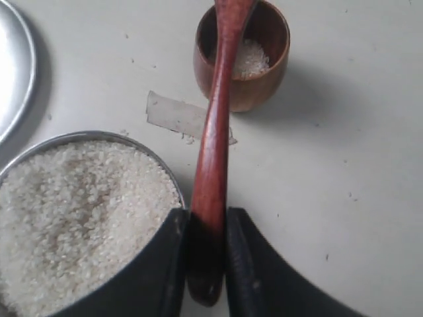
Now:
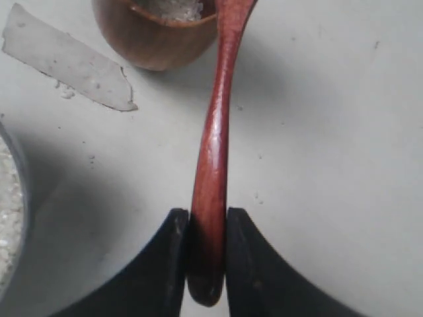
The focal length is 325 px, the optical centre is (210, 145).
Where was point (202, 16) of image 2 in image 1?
[270, 66]
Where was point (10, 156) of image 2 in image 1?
[170, 180]
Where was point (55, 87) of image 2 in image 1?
[181, 138]
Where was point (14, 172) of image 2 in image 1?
[173, 190]
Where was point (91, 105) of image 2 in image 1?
hidden
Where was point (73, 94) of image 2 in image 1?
[193, 140]
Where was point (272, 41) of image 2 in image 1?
[334, 67]
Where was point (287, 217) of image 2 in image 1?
[383, 210]
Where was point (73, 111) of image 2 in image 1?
[194, 152]
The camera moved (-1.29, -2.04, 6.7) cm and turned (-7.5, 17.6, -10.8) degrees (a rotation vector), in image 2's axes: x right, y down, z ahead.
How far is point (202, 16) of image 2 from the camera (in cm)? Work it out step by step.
Same point in image 1: (270, 66)
Lens distortion: small
Corrected for the turn = (270, 66) rotated by (7.5, -17.6, 10.8) degrees = (188, 24)
Disparity in x = 188 - 202 = -14 px
Pixels from centre = 188 - 210 = -22 px
Depth = (focal length × move right - pixels from centre × move ahead) / disparity = (325 × (-1.29) - (-22) × 6.7) / (-14) = (-419.25 - (-147.4)) / (-14) = -271.85 / (-14) = 19.4 cm
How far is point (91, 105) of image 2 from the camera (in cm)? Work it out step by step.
Same point in image 1: hidden, so can't triangulate
Estimated depth ≈ 20.5 cm
